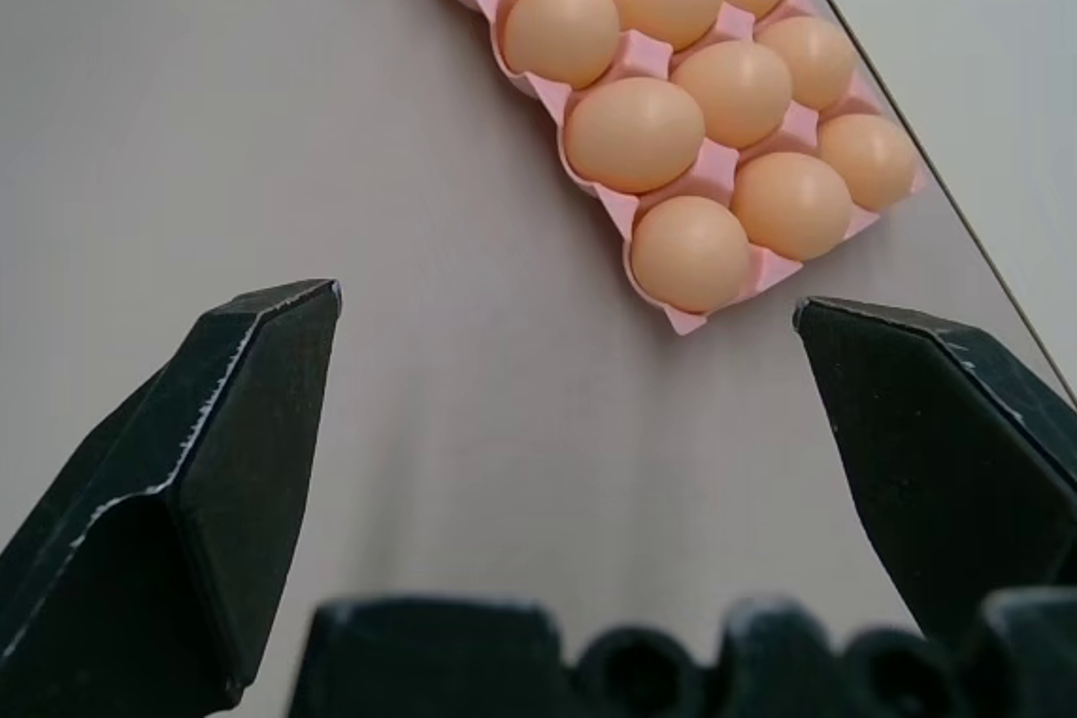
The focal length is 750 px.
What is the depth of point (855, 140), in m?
0.275
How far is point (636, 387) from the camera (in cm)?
25.4
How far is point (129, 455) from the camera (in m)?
0.059
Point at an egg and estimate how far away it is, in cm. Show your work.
Pixel: (789, 204)
Edge pixels: (735, 186), (848, 223)
Apparent size = √((848 − 735)² + (223 − 186)²) = 119 px
True size ≈ 4.0 cm
Distance from the camera = focal length × true size ÷ apparent size = 750 × 4.0 ÷ 119 = 25.2 cm
